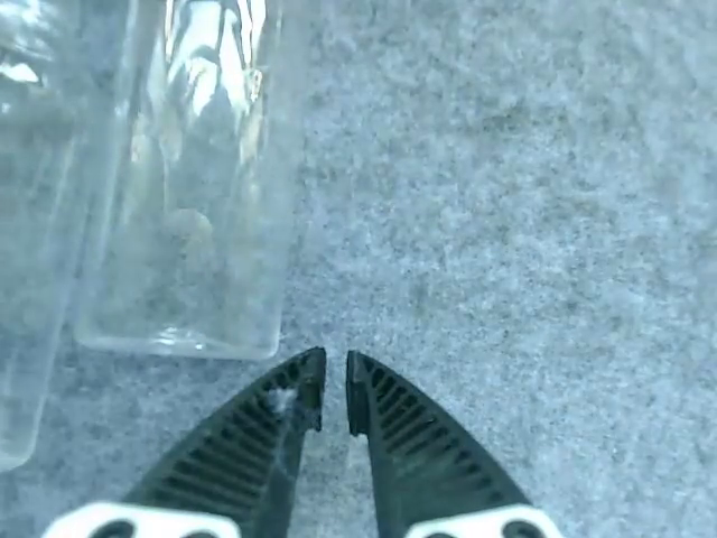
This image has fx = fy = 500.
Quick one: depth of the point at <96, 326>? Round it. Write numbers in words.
thirteen centimetres
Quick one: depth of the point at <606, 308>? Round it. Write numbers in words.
fourteen centimetres
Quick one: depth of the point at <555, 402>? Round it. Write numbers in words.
fourteen centimetres
